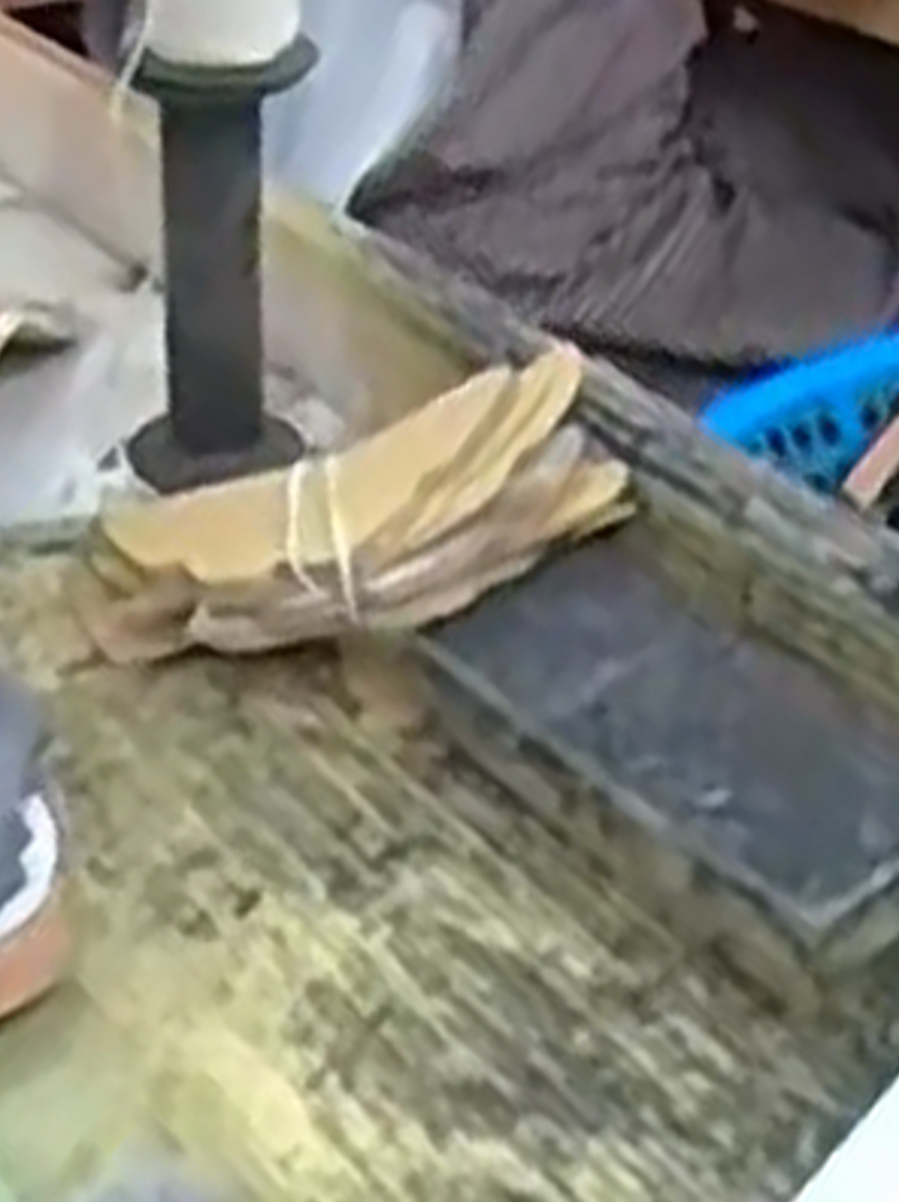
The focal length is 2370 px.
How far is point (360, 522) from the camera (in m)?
0.688
